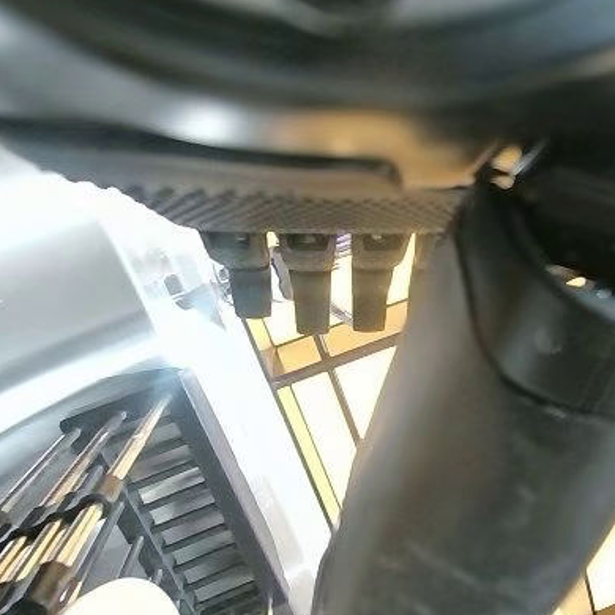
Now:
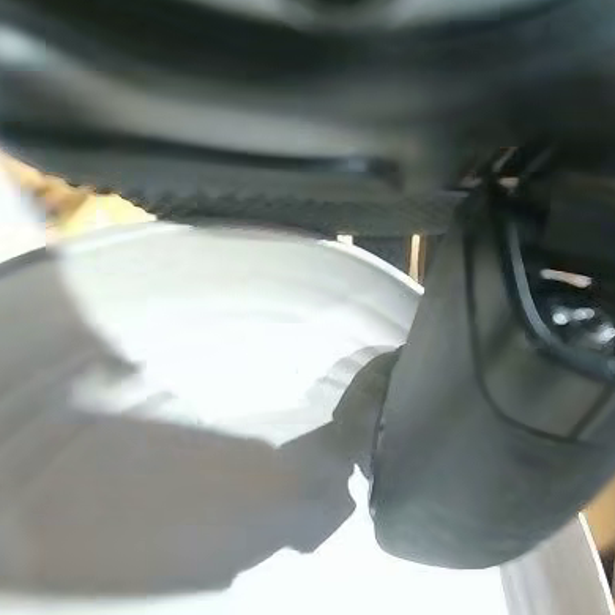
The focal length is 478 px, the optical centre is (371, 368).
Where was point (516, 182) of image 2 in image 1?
on the gripper
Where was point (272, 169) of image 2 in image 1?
on the gripper
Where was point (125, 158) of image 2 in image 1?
on the gripper
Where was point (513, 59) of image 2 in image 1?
on the gripper
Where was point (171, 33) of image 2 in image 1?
on the gripper
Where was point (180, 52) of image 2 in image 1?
on the gripper
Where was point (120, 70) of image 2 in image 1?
on the gripper
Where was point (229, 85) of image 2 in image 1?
on the gripper
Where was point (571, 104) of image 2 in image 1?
on the gripper
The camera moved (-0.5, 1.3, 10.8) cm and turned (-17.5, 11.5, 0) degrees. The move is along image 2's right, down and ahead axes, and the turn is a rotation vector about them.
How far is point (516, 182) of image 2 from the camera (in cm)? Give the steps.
Same point in image 1: it moves with the camera, so can't triangulate
Depth: about 4.7 cm
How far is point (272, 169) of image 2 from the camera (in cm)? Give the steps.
Same point in image 1: it moves with the camera, so can't triangulate
Depth: about 5.3 cm
